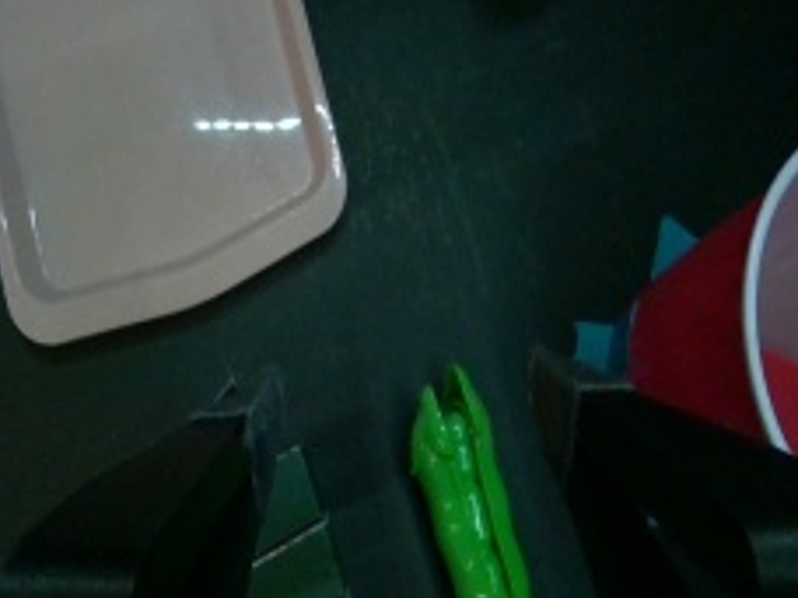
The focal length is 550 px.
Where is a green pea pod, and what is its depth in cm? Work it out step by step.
Position in the image: (453, 456)
Opposite edges: (435, 531), (510, 512)
Span in pixels = √((510 - 435)² + (531 - 512)²) = 77 px
Physical span ≈ 3.1 cm
Depth = focal length × physical span / span in pixels = 550 × 3.1 / 77 = 22.1 cm
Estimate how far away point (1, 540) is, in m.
0.222
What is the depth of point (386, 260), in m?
0.259
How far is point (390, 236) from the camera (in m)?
0.261
